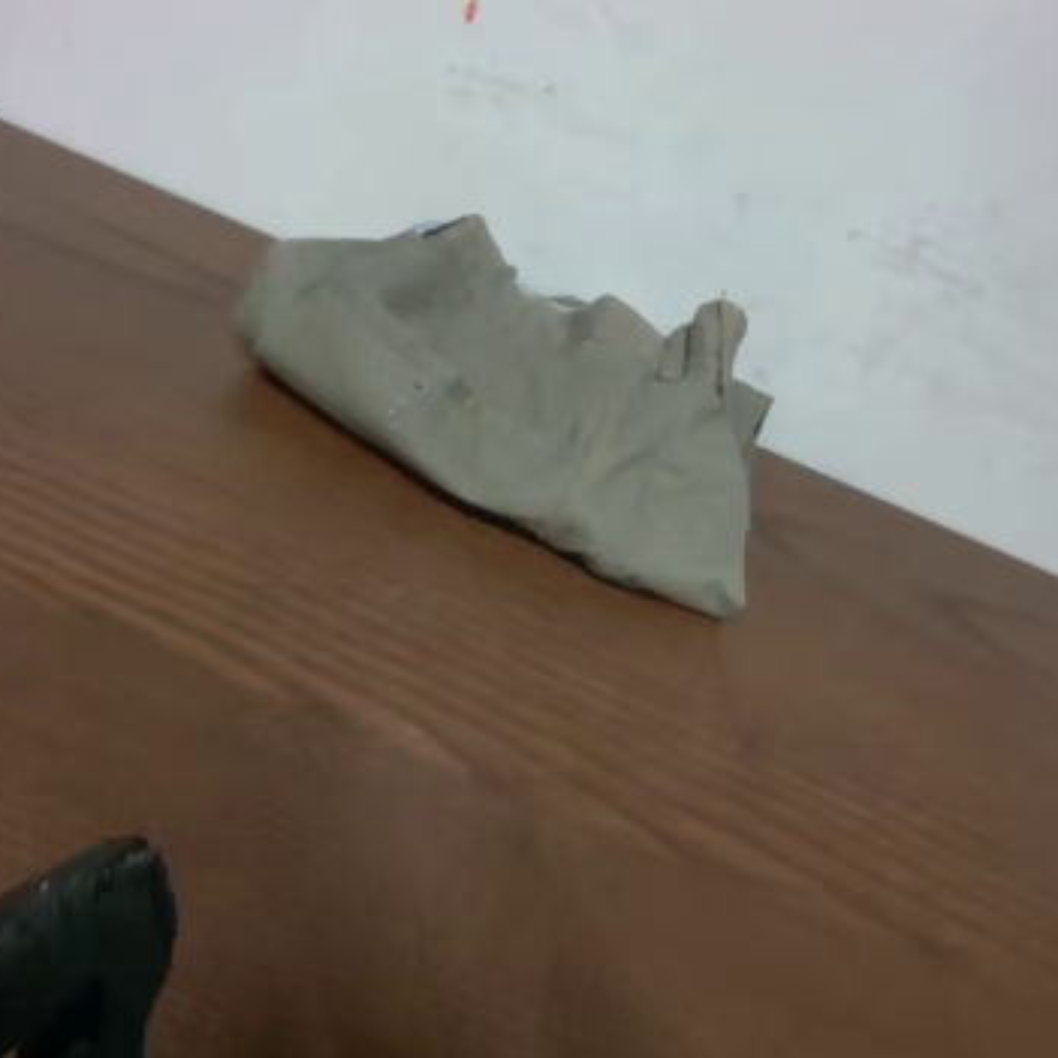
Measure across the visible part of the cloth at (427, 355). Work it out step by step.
True span ≈ 25.0 cm
Endpoints: (249, 292), (749, 469)
Apparent span = √((749 − 249)² + (469 − 292)²) = 530 px
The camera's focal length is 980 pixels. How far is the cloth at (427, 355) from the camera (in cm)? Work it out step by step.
Depth = focal length × true span ÷ apparent span = 980 × 25.0 ÷ 530 = 46.2 cm
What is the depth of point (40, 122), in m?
0.602
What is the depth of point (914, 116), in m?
0.528
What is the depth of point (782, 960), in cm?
31.2
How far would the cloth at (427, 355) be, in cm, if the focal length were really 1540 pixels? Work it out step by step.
Depth = focal length × true span ÷ apparent span = 1540 × 25.0 ÷ 530 = 72.6 cm
